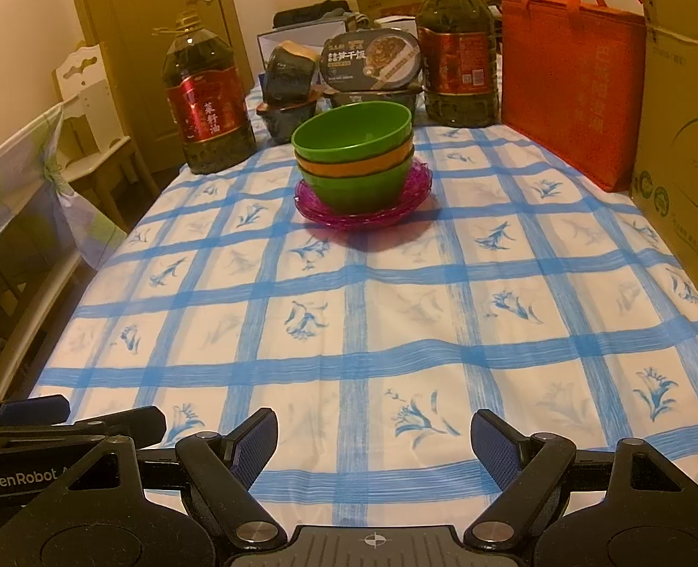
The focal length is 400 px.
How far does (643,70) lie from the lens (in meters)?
0.38

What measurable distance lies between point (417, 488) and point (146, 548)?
0.26 metres

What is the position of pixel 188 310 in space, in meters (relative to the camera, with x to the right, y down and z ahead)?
(-0.194, 0.030, 0.460)

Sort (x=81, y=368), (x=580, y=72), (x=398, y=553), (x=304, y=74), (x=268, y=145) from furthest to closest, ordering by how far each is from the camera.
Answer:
(x=268, y=145)
(x=304, y=74)
(x=580, y=72)
(x=81, y=368)
(x=398, y=553)

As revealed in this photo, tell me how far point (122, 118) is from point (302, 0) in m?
1.00

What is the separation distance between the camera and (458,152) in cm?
65.4

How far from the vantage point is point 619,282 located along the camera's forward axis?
37.3 cm

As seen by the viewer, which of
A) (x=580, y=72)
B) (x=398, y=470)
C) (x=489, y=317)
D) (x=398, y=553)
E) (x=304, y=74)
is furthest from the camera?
(x=304, y=74)

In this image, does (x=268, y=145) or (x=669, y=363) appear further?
(x=268, y=145)

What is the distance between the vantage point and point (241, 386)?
364 millimetres

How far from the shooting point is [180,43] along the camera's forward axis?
0.64m

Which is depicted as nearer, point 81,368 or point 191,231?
point 81,368

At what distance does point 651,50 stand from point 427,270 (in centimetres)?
42.8

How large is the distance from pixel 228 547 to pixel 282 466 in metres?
0.27

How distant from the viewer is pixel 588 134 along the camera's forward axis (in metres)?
0.51

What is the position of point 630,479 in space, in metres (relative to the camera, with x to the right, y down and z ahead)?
(0.056, 0.038, 0.059)

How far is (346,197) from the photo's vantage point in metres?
0.47

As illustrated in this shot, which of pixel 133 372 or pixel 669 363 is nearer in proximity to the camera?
pixel 669 363

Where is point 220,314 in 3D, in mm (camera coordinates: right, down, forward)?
(-148, 34, 445)

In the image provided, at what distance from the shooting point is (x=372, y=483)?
273 mm

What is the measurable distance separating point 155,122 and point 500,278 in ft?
7.50

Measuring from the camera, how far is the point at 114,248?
101.7 centimetres

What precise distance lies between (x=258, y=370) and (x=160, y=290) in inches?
8.88
